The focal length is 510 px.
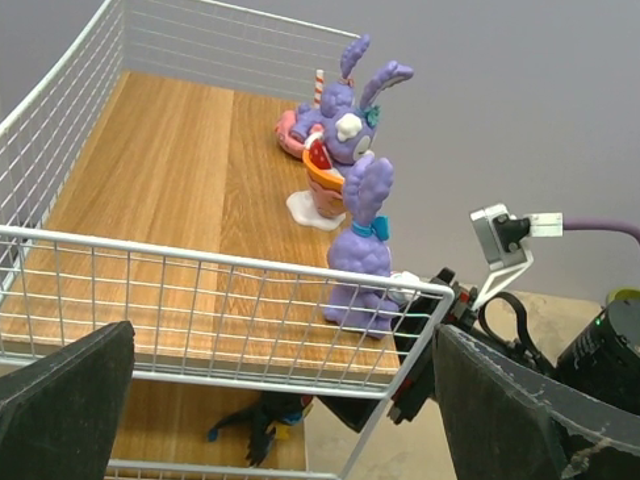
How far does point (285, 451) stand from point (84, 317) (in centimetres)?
21.4

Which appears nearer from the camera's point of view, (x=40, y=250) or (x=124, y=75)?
(x=40, y=250)

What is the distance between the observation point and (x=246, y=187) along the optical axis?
34.5cm

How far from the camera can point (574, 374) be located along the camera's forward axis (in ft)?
0.938

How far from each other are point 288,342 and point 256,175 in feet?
0.508

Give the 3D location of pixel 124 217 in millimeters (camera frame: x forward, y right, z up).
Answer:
(292, -112, 13)

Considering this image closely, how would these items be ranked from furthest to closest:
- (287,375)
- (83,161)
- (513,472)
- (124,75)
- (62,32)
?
(62,32) → (124,75) → (83,161) → (287,375) → (513,472)

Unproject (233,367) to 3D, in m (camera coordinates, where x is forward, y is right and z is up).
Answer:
(0.239, -0.041, -0.060)

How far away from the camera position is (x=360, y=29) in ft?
2.237

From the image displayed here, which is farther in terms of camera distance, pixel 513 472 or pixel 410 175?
pixel 410 175

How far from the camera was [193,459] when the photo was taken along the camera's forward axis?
0.359 meters

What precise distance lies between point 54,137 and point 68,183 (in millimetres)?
28

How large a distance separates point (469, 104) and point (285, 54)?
282mm

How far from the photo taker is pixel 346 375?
25.1 cm

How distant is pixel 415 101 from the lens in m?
0.757

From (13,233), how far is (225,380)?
113 millimetres

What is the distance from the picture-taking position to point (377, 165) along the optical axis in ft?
0.735

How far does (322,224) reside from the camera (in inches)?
13.03

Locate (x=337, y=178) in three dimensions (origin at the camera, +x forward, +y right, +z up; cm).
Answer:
(29.8, 1.0, 3.6)

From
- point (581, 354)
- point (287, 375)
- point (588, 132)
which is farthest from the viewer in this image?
point (588, 132)

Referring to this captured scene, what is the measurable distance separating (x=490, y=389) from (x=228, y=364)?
158 millimetres

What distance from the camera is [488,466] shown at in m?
0.104

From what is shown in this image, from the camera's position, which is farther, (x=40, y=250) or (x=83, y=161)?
(x=83, y=161)
